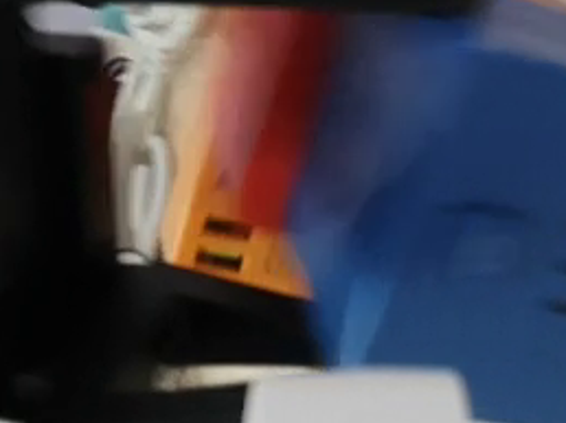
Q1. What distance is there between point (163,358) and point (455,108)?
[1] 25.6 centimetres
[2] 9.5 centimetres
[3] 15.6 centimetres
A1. 2

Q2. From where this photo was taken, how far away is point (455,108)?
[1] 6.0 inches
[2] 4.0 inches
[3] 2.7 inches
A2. 1

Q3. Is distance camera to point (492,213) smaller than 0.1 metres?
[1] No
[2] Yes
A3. 1

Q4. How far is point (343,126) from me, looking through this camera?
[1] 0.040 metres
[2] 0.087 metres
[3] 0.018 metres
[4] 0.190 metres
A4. 4

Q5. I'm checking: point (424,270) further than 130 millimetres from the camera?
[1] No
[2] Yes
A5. 2

